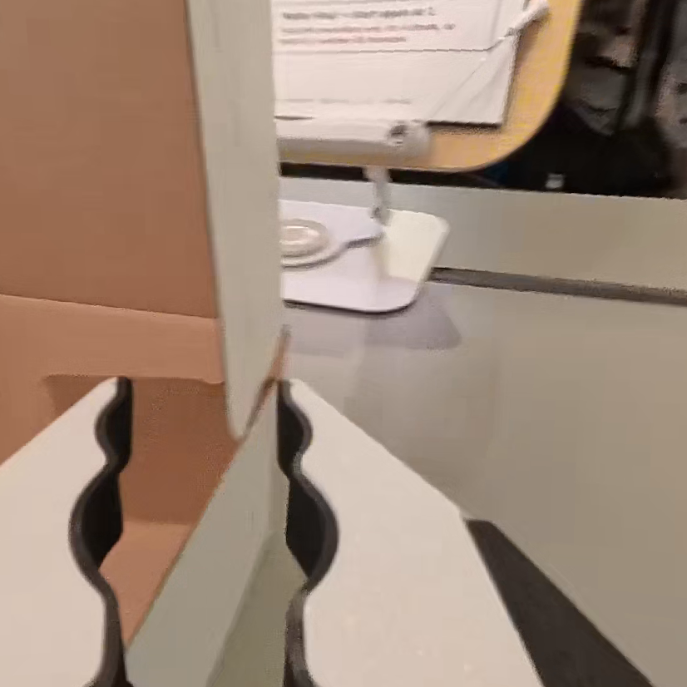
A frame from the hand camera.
Q1. Can you see whether pixel (14, 526) or pixel (364, 354) is farther from the camera?
A1. pixel (364, 354)

Q2. Can you see whether pixel (575, 348) or pixel (630, 86) is farther from the camera?
A2. pixel (630, 86)

Q3. Can you see whether pixel (137, 481) or pixel (453, 664) is farther from the camera?
A3. pixel (137, 481)

Q4. is pixel (651, 137) closer than 500 centimetres to the camera
True or false?
A4. true

Q5. Distance between pixel (575, 348) and pixel (630, 86) please
I need it in cm. Leave out the unit.
A5. 176.2

Q6. how far is it pixel (651, 137) to pixel (364, 354)
I need it in cm. Leave out the unit.
A6. 211.5

